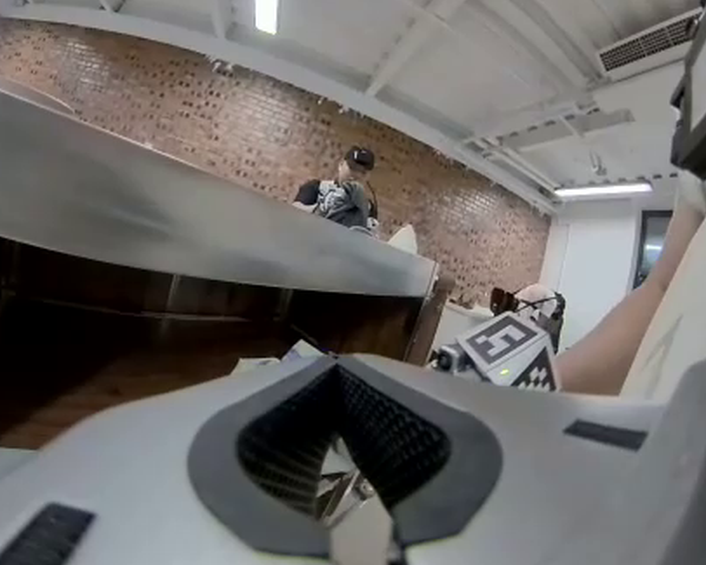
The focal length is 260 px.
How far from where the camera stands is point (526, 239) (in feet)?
11.749

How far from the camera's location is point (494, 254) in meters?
3.375

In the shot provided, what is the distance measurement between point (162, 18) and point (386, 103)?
2.593m

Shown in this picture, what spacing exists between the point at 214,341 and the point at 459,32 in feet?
7.279

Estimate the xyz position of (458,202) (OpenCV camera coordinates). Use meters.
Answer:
(1.290, -0.924, 3.000)

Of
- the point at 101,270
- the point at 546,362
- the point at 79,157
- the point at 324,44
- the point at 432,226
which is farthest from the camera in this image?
the point at 432,226

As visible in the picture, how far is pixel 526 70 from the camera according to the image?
1.510 metres

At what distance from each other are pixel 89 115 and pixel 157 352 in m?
2.797

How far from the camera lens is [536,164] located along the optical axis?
2.844 m

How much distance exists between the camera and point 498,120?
2.264 meters

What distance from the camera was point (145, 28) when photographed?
131.5 cm

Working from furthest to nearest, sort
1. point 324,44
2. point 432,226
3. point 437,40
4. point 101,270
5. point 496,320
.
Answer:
1. point 432,226
2. point 324,44
3. point 437,40
4. point 101,270
5. point 496,320

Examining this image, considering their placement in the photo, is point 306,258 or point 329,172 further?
point 329,172

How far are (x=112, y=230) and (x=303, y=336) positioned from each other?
25.91 inches

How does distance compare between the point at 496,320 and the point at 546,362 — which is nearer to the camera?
the point at 546,362

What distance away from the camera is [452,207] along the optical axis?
9.790 feet

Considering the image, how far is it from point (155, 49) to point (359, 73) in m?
2.136

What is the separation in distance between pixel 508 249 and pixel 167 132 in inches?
169.55

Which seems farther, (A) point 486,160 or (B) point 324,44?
(A) point 486,160

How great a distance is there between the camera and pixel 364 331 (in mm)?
655

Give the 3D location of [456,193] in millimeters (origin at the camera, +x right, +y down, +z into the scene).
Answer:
(1268, -1023, 2969)

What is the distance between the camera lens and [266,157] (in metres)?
2.124

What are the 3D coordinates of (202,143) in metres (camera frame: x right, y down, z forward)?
(-1.339, -1.216, 1.876)
